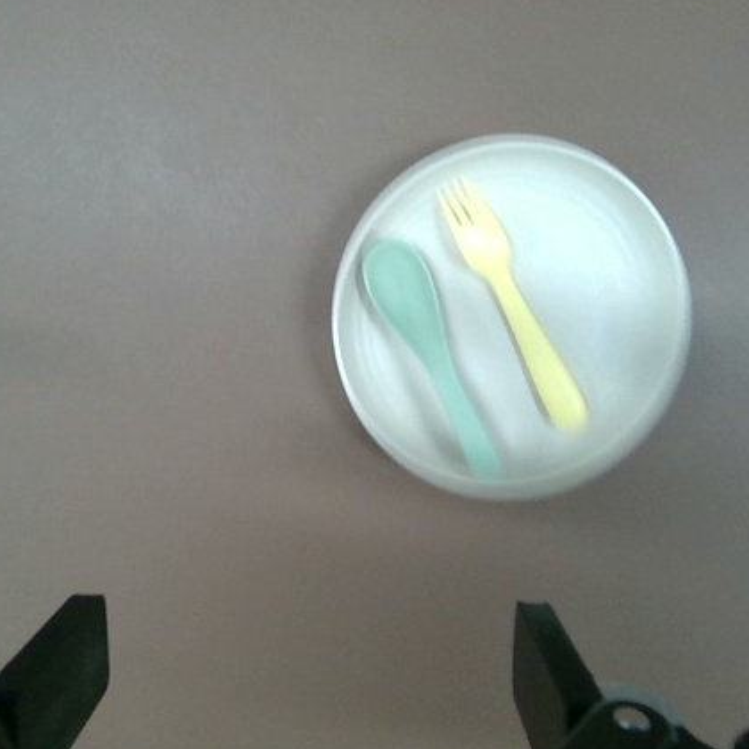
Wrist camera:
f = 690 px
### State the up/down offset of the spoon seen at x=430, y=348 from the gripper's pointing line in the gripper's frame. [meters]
Up 0.058 m

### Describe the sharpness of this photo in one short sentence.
The photo is slightly soft and blurry.

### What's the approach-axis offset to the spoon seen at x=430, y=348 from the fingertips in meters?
0.250 m

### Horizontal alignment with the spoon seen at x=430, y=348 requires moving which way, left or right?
Right

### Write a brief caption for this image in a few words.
Pastel utensils on a white plate

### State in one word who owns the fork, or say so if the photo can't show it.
Unknown

